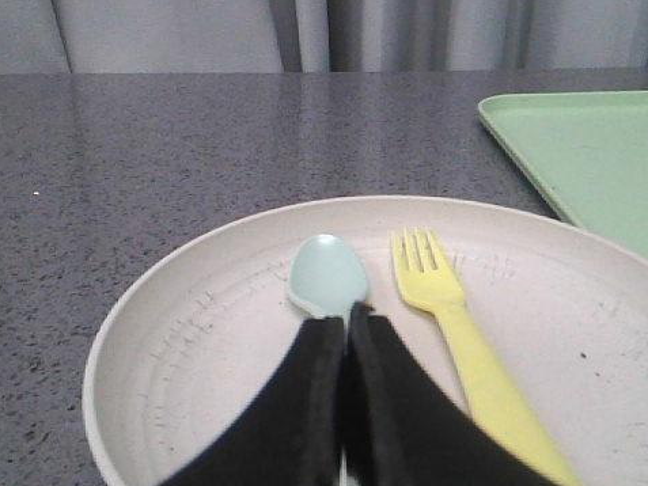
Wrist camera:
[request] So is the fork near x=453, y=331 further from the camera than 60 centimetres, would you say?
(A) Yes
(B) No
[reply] (B)
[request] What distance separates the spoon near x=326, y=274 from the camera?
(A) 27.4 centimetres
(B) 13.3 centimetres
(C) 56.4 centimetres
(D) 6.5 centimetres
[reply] (A)
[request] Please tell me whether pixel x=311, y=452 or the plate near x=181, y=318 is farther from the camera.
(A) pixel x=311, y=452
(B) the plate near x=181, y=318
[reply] (B)
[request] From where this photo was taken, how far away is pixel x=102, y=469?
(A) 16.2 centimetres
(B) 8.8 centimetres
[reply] (A)
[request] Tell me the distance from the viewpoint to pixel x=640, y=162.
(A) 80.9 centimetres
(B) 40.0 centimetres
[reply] (B)
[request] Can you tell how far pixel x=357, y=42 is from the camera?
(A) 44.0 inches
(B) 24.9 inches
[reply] (B)
